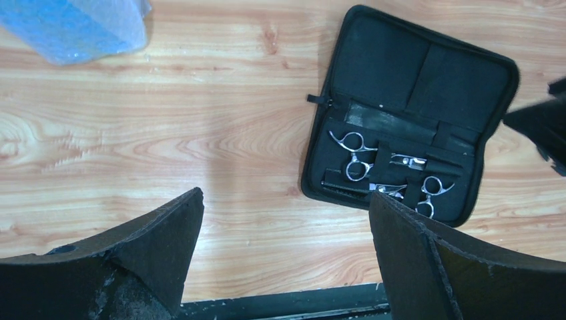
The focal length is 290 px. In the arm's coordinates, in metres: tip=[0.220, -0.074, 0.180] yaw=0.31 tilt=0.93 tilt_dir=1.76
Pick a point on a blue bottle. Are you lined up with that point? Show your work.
Blue bottle: at (73, 27)
Spot straight below the gripper: (260, 182)
Gap right in the image ≈ -0.156 m
Gap up in the image ≈ 0.126 m
Image right, in the arm's axes = (cos(yaw), sin(yaw)) = (cos(0.31), sin(0.31)) = (0.952, 0.305)
Image up, in the arm's axes = (-sin(yaw), cos(yaw)) = (-0.305, 0.952)
Move = gap right × image right + gap up × image up = -0.156 × (0.952, 0.305) + 0.126 × (-0.305, 0.952) = (-0.187, 0.072) m
Goal = tip + move = (0.220, -0.074) + (-0.187, 0.072) = (0.033, -0.002) m
Length of the move = √((-0.187)² + 0.072²) = 0.200 m
Lined up (within 0.02 m)? 0.200 ≥ 0.02, so no
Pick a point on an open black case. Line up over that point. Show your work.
Open black case: at (400, 73)
Spot straight below the gripper: (260, 182)
Gap right in the image ≈ 0.162 m
Gap up in the image ≈ 0.130 m
Image right, in the arm's axes = (cos(yaw), sin(yaw)) = (cos(0.31), sin(0.31)) = (0.952, 0.305)
Image up, in the arm's axes = (-sin(yaw), cos(yaw)) = (-0.305, 0.952)
Move = gap right × image right + gap up × image up = 0.162 × (0.952, 0.305) + 0.130 × (-0.305, 0.952) = (0.115, 0.173) m
Goal = tip + move = (0.220, -0.074) + (0.115, 0.173) = (0.335, 0.099) m
Length of the move = √(0.115² + 0.173²) = 0.208 m
Lined up before the move (within 0.02 m)? 0.208 ≥ 0.02, so no
